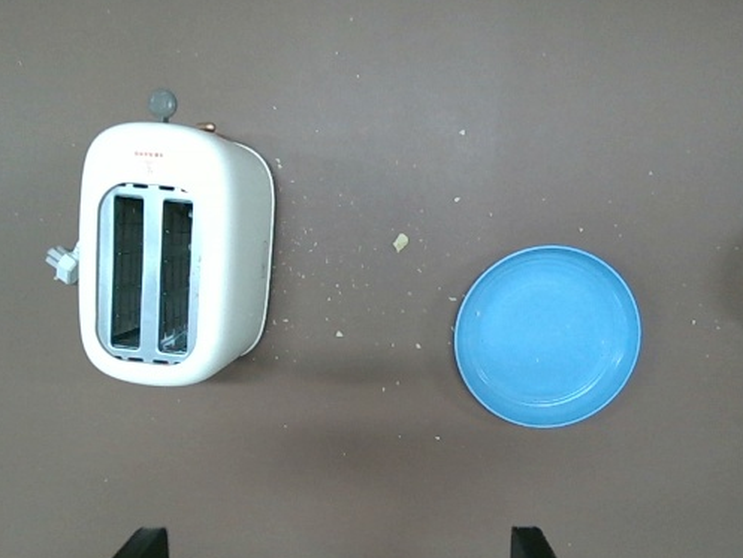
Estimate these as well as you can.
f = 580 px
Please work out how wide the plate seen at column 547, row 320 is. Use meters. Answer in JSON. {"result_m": 0.197}
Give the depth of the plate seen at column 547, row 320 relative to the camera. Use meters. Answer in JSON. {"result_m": 0.632}
